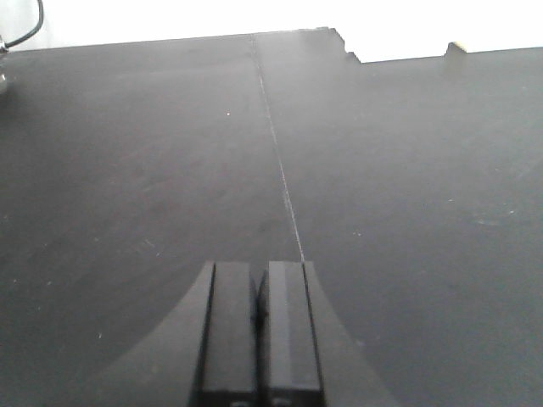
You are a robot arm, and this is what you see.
i need the depth for the spot at pixel [227, 239] 32.8 centimeters.
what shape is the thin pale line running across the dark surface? It is a nearly straight line.
Tell me how far into the scene the bare bench at [153, 169] sits, measured from the camera. It's about 42.1 centimeters away.
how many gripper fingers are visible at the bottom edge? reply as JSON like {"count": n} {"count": 2}
Can you tell me whether the spot at pixel [315, 131] or the spot at pixel [204, 312] is closer to the camera? The spot at pixel [204, 312], by the look of it.
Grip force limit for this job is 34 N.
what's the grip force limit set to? The grip force limit is 34 N.
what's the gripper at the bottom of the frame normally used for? It is used to grasp and hold objects.
